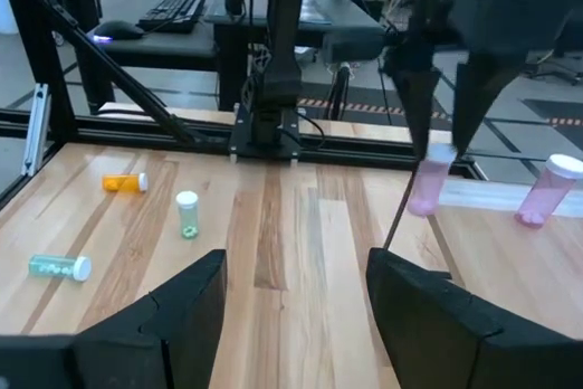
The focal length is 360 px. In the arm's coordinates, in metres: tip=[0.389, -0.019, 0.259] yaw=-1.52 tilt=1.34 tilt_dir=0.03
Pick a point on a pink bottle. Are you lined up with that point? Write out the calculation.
Pink bottle: pixel (564, 171)
Where the gripper would land if lowered vertically: below the picture
Offset right in the picture ≈ 0.228 m
Offset up in the picture ≈ 0.167 m
Picture right, in the arm's axes = (cos(yaw), sin(yaw)) = (cos(-1.52), sin(-1.52)) = (0.051, -0.999)
Picture up, in the arm's axes = (-sin(yaw), cos(yaw)) = (0.999, 0.051)
Move = offset right × picture right + offset up × picture up = 0.228 × (0.051, -0.999) + 0.167 × (0.999, 0.051) = (0.178, -0.219) m
Goal = tip + move = (0.389, -0.019) + (0.178, -0.219) = (0.567, -0.238) m
Length of the move = √(0.178² + (-0.219)²) = 0.282 m
Lined up (within 0.02 m)? 0.282 ≥ 0.02, so no
